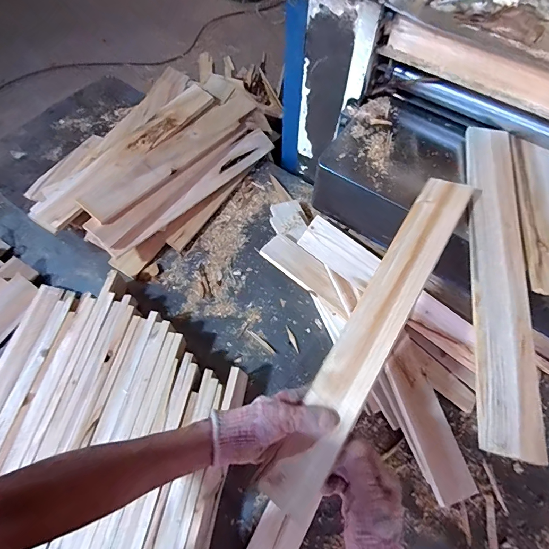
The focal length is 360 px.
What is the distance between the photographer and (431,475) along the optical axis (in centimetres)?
56.7

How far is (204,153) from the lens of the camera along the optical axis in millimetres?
830

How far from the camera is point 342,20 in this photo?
554mm

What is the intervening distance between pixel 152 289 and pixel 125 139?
360mm

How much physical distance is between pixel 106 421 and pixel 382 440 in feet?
1.522

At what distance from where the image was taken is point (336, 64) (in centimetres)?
61.5

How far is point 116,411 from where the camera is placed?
0.606 metres

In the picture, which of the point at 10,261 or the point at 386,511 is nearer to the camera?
the point at 386,511

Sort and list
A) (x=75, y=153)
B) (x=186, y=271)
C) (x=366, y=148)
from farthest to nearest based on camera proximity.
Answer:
(x=75, y=153) → (x=186, y=271) → (x=366, y=148)

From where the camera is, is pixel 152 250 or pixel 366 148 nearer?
pixel 366 148

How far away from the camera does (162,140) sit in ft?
2.659

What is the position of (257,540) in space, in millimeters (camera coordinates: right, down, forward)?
(-25, 398, 562)

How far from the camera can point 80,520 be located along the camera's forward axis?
1.218ft

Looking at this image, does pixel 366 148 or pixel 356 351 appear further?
pixel 366 148

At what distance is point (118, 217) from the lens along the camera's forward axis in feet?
2.378

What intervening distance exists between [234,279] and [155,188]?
25.7cm

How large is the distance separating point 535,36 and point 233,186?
63.3cm

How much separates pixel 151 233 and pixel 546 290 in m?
0.706

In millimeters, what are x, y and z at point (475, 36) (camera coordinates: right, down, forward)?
(284, -336, 479)

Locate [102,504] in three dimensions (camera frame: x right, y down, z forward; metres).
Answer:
(-0.173, 0.232, 0.381)

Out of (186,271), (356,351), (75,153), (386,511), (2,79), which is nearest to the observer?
(386,511)

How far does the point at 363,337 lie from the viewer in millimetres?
473

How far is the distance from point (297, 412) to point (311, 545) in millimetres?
296
